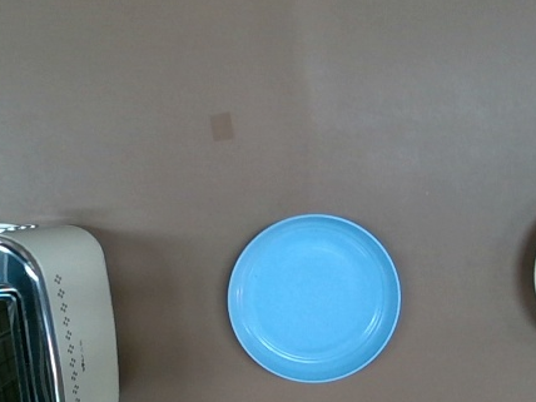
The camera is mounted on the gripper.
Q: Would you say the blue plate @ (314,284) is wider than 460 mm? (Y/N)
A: N.
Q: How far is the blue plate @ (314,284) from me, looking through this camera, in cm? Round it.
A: Roughly 57 cm.
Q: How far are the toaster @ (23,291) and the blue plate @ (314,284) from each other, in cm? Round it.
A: Roughly 32 cm.
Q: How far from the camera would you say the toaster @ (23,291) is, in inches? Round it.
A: Roughly 16 in.
